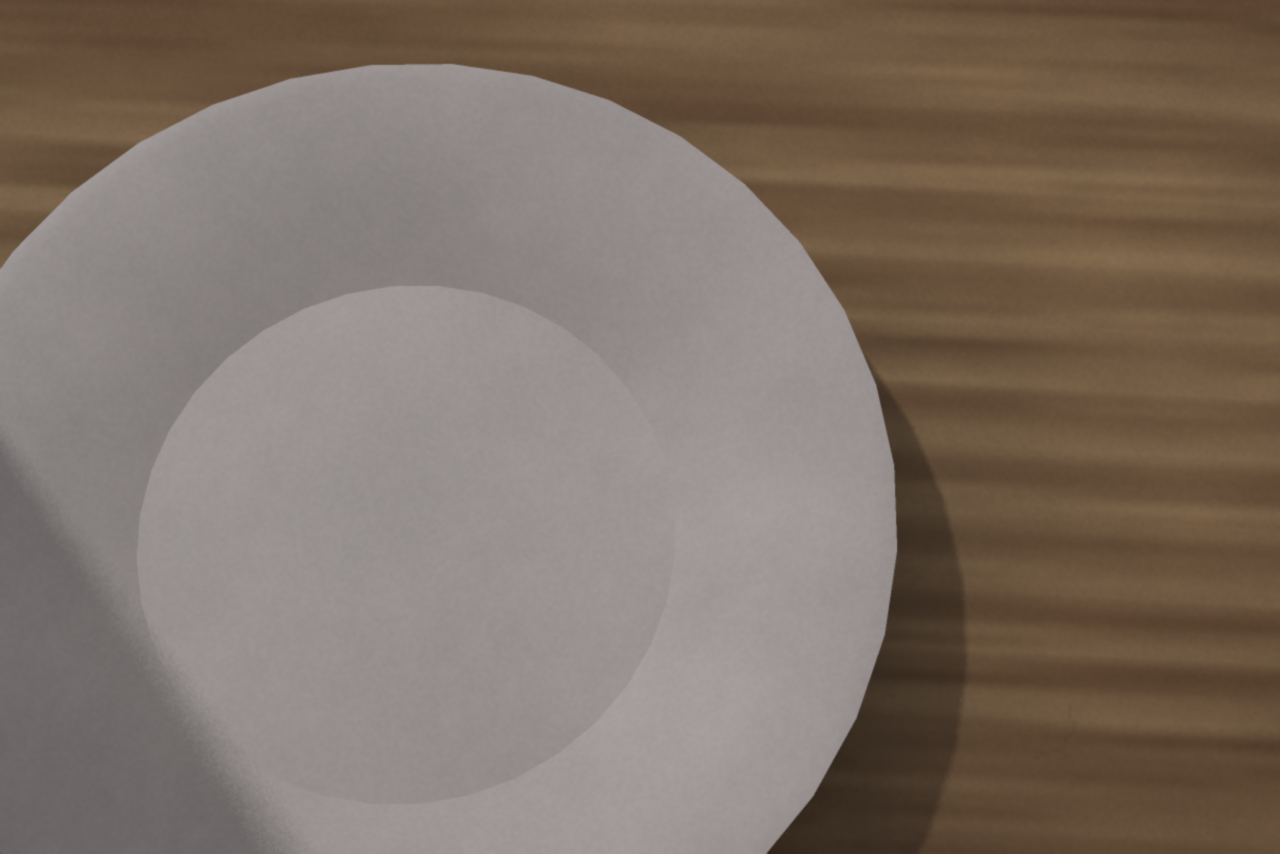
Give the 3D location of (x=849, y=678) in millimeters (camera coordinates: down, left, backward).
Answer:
(35, -29, -322)

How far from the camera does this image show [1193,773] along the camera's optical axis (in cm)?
33.3

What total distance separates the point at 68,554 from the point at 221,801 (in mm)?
43

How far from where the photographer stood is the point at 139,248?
1.149ft

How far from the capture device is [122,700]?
0.333 m

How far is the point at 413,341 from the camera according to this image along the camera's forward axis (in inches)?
13.92

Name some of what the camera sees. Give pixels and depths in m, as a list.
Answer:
- plate [428,488]: 0.346 m

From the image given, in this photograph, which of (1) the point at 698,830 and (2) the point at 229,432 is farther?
(2) the point at 229,432

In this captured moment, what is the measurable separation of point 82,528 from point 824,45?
138 millimetres

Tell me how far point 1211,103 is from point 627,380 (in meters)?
0.103

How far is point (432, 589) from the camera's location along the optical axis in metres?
0.341

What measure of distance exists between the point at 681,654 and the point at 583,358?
4.9cm

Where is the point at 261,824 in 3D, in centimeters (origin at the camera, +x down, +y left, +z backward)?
(5.6, 5.3, -32.6)

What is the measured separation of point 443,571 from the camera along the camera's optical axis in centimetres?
34.2

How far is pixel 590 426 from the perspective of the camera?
13.71 inches

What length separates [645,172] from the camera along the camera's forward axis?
350 mm

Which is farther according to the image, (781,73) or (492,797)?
(781,73)

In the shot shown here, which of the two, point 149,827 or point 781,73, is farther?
point 781,73
